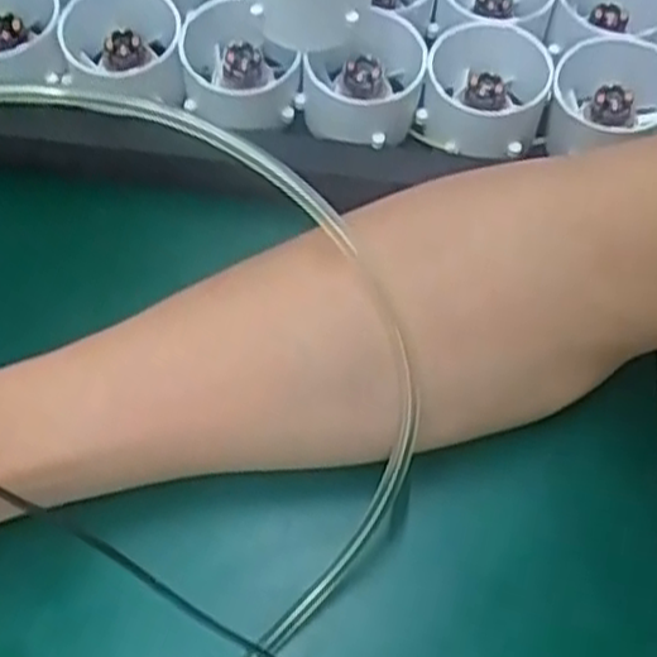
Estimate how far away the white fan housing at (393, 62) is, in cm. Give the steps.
Endpoints: (371, 7), (372, 148)
Physical size ≈ 5.8 cm
Size in pixels = √((372 - 371)² + (148 - 7)²) = 141 px
Focal length ≈ 930 px
Depth = focal length × physical size / size in pixels = 930 × 5.8 / 141 = 38.3 cm
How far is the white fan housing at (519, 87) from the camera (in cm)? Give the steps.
Endpoints: (484, 20), (484, 160)
Physical size ≈ 5.7 cm
Size in pixels = 160 - 20 = 140 px
Depth = focal length × physical size / size in pixels = 930 × 5.7 / 140 = 37.9 cm
